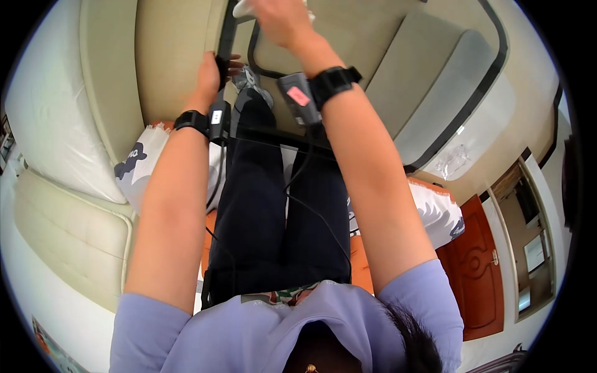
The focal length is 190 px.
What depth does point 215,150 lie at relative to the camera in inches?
27.46

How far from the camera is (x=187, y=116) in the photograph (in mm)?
247

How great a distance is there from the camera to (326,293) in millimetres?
171

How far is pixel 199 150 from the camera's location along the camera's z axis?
9.62 inches

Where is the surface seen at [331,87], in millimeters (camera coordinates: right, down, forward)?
(54, -114, 200)

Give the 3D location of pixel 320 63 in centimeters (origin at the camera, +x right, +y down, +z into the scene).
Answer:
(4.1, -14.6, 19.5)

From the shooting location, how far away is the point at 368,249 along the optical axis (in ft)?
0.664

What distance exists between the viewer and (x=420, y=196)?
41.52 inches

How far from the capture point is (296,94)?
206 millimetres

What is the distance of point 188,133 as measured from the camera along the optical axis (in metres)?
0.235

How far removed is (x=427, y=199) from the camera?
41.35 inches

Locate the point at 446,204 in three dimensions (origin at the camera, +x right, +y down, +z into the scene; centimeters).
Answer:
(122.2, 15.3, 106.9)
